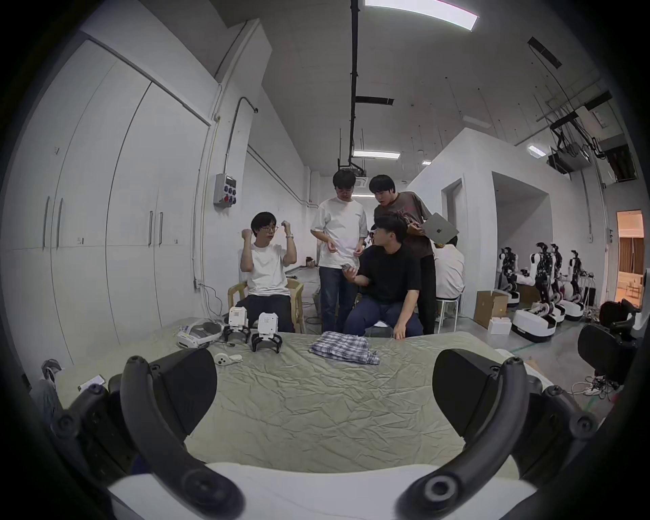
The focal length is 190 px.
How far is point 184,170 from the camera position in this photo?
136.7cm

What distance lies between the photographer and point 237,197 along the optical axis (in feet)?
7.961

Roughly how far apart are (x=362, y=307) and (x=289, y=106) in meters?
6.180

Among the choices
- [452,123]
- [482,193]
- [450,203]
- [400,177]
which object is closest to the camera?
[482,193]

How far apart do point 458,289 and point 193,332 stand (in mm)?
2437

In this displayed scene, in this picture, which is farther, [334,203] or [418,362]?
[334,203]

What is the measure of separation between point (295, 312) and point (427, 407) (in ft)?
3.406

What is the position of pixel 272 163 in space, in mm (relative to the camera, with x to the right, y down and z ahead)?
(-1596, -2944, 5231)

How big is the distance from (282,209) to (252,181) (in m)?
2.384

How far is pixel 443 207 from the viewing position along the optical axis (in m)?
3.411

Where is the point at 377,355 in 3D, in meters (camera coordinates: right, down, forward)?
(0.255, 0.463, 0.848)

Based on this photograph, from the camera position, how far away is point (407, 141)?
6.214m

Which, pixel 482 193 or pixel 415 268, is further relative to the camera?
pixel 482 193

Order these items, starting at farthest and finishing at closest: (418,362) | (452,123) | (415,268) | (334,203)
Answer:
1. (452,123)
2. (334,203)
3. (415,268)
4. (418,362)

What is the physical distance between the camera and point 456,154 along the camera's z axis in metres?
2.567

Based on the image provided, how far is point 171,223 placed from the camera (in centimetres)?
131.1

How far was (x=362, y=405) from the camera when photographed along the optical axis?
0.514 meters

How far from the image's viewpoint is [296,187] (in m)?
8.162

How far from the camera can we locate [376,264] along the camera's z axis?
1.397 meters

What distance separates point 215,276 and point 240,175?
4.919 ft

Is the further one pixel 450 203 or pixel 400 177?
pixel 400 177

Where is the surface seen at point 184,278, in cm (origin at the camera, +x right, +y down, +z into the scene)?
(-133.9, 16.6, 151.5)

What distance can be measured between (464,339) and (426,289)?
732 millimetres
